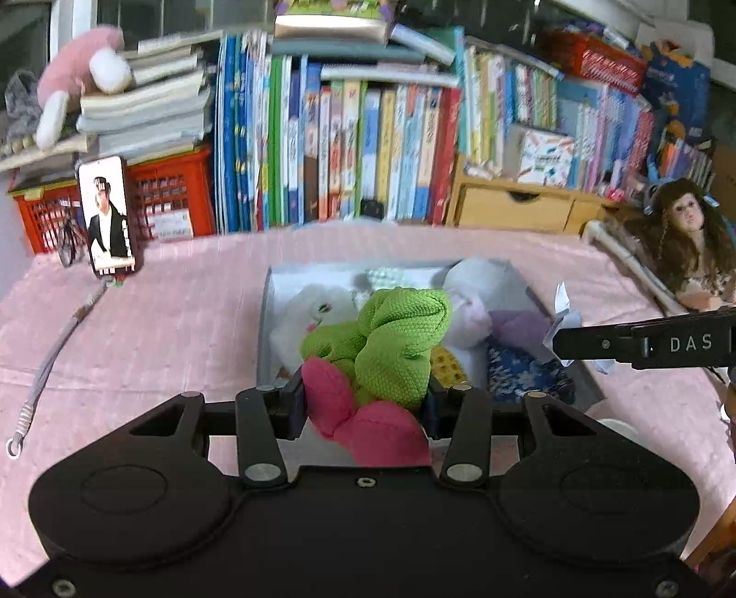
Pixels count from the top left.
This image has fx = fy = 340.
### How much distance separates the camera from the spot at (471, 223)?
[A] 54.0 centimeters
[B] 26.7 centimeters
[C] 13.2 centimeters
A

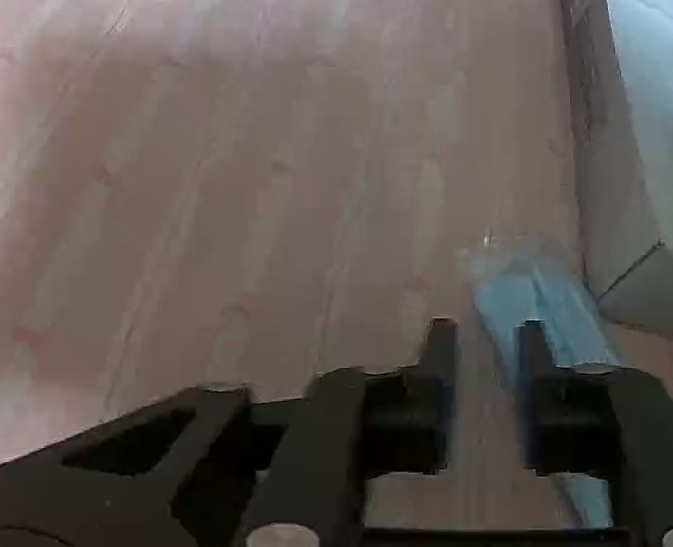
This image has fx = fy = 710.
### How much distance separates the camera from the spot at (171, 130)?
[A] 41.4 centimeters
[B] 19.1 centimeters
B

